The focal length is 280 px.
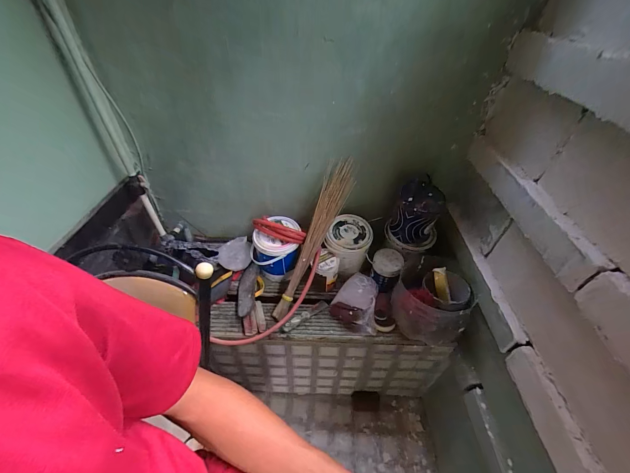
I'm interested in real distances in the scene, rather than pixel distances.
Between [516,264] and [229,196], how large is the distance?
0.99 metres

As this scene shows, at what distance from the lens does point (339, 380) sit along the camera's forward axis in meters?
1.20

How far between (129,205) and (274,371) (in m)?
0.82

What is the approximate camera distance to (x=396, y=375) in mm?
1145

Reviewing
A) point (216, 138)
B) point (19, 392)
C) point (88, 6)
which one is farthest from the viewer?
point (216, 138)

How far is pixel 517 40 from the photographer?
70.2cm

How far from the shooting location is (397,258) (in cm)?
101.5

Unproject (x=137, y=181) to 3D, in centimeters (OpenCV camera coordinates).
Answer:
(-56.9, -17.5, 91.0)

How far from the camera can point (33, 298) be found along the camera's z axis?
0.548ft

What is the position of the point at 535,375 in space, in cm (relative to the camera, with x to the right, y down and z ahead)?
(49.2, 30.8, 63.2)

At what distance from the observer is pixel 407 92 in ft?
2.96

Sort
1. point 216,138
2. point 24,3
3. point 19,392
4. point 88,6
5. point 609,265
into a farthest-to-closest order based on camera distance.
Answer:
point 216,138 → point 88,6 → point 24,3 → point 609,265 → point 19,392

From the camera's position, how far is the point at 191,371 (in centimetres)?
29.4

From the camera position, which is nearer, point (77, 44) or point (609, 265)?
point (609, 265)

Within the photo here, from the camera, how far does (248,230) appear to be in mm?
1186

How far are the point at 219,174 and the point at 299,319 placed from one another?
0.62 m

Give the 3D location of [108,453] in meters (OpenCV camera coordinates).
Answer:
(-0.132, 0.139, 0.182)

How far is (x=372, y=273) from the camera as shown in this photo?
104.6 centimetres

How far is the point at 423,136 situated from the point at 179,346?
1.08 meters

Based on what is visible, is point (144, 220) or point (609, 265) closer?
point (609, 265)

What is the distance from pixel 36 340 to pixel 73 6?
0.98m

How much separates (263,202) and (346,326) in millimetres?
568

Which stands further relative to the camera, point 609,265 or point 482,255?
point 482,255
